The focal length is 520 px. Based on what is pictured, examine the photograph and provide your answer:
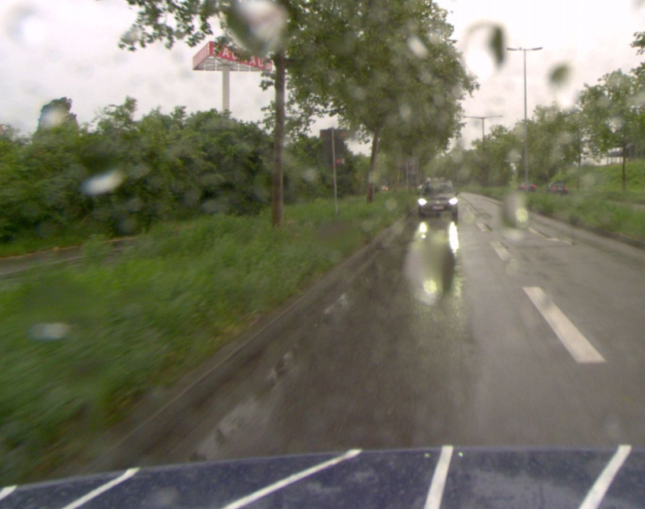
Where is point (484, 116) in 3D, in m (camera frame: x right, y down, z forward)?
(21.11, -17.69, 63.99)

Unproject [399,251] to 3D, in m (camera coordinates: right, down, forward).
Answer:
(2.01, -0.07, 13.04)

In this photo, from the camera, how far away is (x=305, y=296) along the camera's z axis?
7.67 metres

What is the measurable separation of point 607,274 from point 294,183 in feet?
93.5

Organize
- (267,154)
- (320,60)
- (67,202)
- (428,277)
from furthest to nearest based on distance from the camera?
(267,154), (67,202), (320,60), (428,277)

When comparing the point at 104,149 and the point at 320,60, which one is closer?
the point at 320,60

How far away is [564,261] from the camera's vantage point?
966 centimetres

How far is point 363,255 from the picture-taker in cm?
1158

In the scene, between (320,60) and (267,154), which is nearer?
(320,60)

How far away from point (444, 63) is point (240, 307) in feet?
72.5

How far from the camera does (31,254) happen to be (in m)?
14.3

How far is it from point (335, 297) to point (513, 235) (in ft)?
27.7

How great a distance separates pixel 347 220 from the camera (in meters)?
15.1

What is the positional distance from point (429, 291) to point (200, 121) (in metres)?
21.1

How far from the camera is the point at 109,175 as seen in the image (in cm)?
1663

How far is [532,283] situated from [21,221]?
40.5 feet

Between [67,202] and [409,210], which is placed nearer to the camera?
[67,202]

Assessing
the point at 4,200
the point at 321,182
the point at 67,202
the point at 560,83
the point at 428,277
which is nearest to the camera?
the point at 428,277

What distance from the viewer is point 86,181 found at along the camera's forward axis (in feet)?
55.3

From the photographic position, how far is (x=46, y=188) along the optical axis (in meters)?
14.5

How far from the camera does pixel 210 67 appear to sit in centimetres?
7864

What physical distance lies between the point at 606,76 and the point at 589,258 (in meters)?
36.4

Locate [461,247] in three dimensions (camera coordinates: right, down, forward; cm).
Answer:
(348, -14, 1262)
